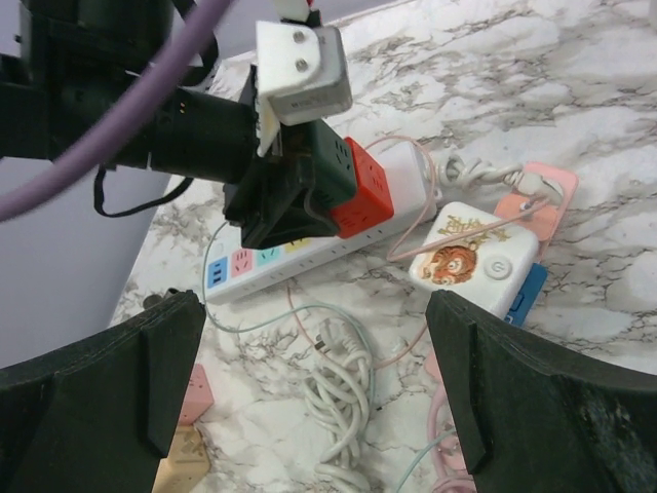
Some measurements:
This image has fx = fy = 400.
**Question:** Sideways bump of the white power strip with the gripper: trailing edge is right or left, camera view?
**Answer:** Right

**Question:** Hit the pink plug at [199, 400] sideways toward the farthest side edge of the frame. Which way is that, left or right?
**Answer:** Right

